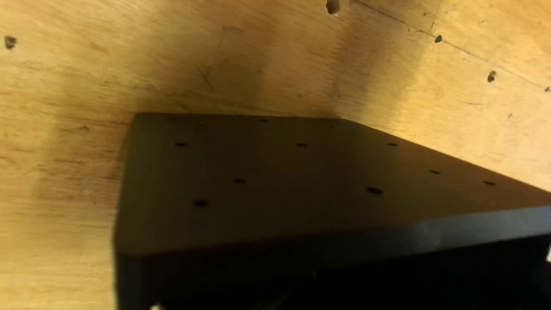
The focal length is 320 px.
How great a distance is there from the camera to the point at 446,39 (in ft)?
0.760

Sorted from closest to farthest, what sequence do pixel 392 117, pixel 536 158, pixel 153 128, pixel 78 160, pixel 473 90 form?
pixel 153 128 → pixel 78 160 → pixel 392 117 → pixel 473 90 → pixel 536 158

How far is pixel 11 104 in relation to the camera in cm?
15.1

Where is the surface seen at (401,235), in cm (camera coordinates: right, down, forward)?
(3.1, 2.0, 7.9)

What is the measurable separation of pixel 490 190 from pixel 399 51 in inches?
5.56

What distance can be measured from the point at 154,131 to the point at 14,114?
0.074 meters

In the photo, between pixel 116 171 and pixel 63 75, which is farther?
pixel 116 171

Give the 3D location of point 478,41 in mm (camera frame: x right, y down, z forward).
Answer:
(155, -89, 243)

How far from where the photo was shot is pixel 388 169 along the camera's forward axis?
0.121 m

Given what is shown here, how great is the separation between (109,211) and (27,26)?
0.328ft

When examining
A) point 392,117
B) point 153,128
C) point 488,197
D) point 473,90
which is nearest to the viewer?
point 488,197

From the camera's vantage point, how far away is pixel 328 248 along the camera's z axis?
0.072 m

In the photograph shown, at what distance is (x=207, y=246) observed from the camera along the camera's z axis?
6.1 cm

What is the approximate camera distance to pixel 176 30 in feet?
0.545

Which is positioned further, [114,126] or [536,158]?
[536,158]

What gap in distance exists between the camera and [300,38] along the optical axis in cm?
19.2

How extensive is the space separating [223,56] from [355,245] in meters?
0.139

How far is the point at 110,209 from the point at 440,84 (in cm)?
24.5

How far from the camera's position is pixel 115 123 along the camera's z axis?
0.169m

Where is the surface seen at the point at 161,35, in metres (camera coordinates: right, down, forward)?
(-0.060, -0.063, 0.164)

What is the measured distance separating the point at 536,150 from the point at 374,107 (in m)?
0.207

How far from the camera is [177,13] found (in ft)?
0.538

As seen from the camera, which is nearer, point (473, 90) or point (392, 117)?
point (392, 117)
